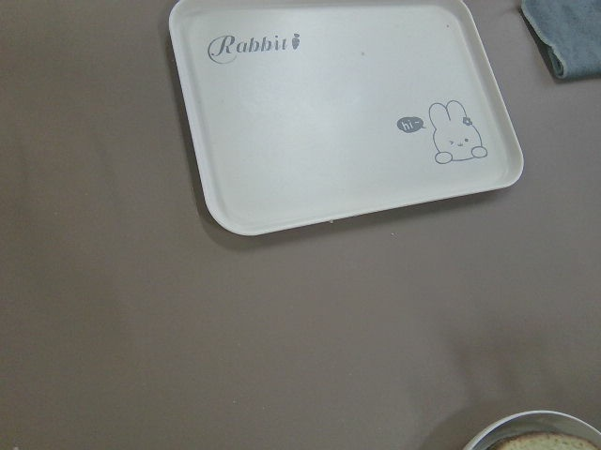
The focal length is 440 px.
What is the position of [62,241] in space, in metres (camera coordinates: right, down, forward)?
(-0.172, 0.010, 0.315)

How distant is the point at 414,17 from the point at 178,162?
0.947ft

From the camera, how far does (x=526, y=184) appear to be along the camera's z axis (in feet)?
1.421

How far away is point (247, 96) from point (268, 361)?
223 mm

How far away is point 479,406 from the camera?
14.26 inches

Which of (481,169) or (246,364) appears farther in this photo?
(481,169)

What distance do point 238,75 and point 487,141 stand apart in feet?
0.817

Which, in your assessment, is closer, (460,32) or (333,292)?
(333,292)

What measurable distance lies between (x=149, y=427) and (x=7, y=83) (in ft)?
0.912

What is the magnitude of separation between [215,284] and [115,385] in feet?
0.317

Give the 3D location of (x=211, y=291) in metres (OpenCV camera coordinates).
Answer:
(-0.068, 0.048, 0.332)

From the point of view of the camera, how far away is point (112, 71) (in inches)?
14.01

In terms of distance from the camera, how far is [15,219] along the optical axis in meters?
0.311

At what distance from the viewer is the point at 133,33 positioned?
36.9 centimetres

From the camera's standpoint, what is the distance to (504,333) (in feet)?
1.265

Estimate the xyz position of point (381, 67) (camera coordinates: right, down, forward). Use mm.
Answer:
(78, -155, 423)

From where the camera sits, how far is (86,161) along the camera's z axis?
0.333m

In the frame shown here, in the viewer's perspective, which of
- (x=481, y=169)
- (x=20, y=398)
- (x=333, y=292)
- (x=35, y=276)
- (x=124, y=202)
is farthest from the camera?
(x=481, y=169)

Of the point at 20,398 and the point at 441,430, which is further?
the point at 441,430

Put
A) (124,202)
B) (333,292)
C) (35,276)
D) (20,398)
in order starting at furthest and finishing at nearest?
(333,292) → (124,202) → (35,276) → (20,398)

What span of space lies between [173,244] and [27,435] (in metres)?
0.155

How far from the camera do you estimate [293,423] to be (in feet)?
1.059

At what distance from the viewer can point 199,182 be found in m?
0.351
